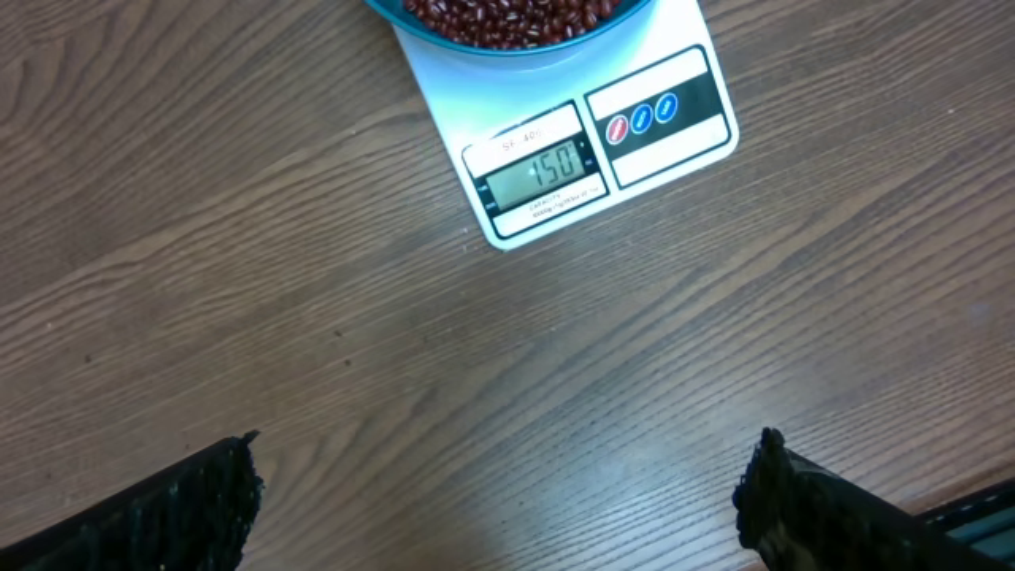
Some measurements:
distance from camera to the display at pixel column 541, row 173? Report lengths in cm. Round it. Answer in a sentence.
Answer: Looking through the camera, the display at pixel column 541, row 173 is about 29 cm away.
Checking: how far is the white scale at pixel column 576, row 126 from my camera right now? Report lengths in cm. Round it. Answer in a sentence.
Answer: In camera coordinates, the white scale at pixel column 576, row 126 has a depth of 28 cm.
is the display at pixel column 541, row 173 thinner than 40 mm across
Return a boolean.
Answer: True
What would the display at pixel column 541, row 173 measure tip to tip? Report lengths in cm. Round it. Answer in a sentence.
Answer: Measured end to end, the display at pixel column 541, row 173 is approximately 5 cm.
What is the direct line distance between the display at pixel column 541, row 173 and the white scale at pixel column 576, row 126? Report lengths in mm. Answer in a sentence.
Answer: The Euclidean distance from the display at pixel column 541, row 173 to the white scale at pixel column 576, row 126 measures 32 mm.
